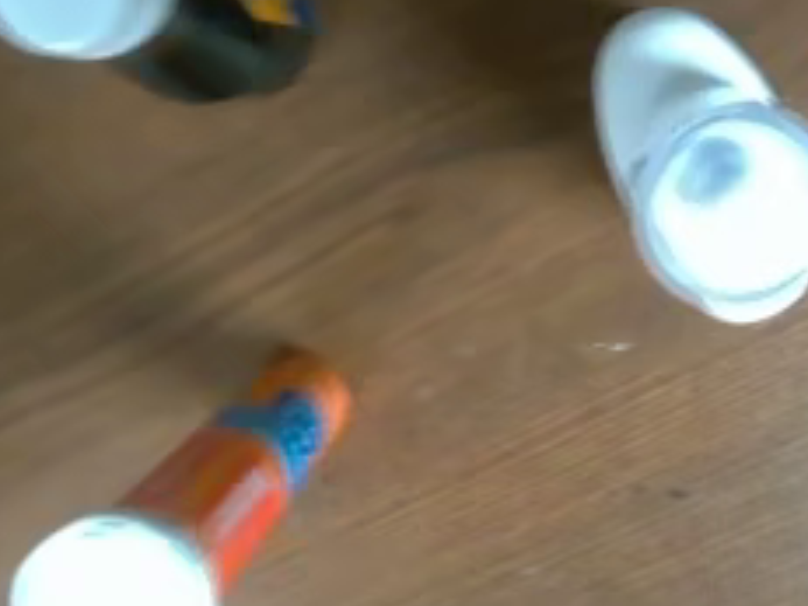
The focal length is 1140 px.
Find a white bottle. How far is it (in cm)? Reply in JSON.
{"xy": [722, 159], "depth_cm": 16.4}
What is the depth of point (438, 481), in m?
0.330
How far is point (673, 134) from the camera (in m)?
0.166
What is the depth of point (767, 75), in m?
0.296
